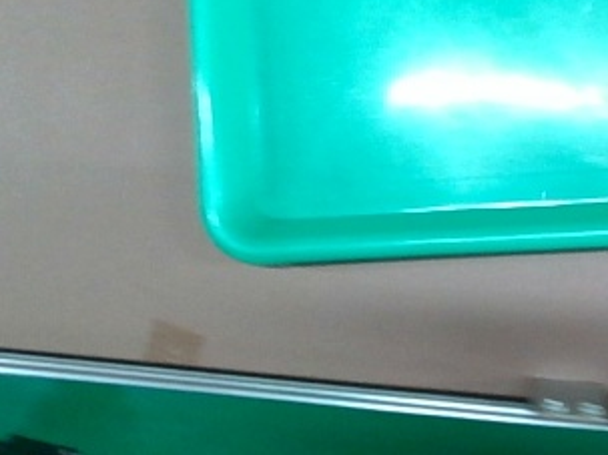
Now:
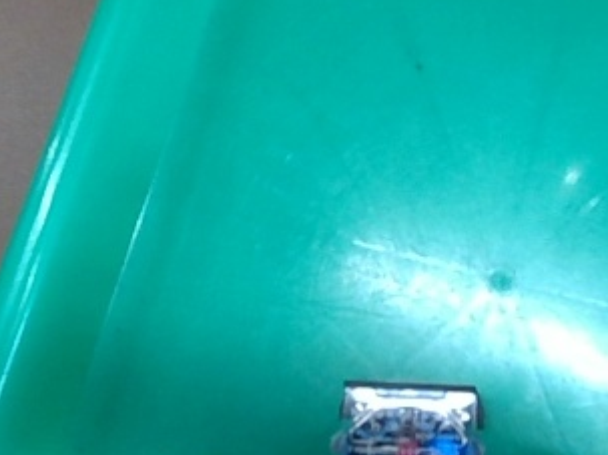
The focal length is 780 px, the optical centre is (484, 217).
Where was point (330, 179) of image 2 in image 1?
out of view
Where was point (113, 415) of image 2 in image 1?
[270, 53]
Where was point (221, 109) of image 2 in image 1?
out of view
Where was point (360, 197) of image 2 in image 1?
out of view
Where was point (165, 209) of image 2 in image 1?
out of view
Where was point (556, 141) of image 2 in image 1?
out of view
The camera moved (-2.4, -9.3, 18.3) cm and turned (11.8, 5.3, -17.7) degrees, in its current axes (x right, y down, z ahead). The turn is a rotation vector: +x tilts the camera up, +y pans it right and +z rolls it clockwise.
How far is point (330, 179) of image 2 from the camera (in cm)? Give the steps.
Same point in image 1: out of view, so can't triangulate
Depth ≈ 22.9 cm
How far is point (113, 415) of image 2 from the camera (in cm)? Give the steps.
Same point in image 1: (270, 53)
Lens distortion: small
Corrected for the turn = (270, 53) rotated by (-11.8, -5.3, 17.7) degrees = (235, 144)
Disparity in y = 144 − 415 = -271 px
Pixels from centre = 144 − 217 = -73 px
Depth = (focal length × move down − pixels from centre × move ahead) ÷ disparity = (780 × (-9.3) − (-73) × 18.3) ÷ (-271) = (-7254 − (-1335.9)) ÷ (-271) = -5918.1 ÷ (-271) = 21.8 cm
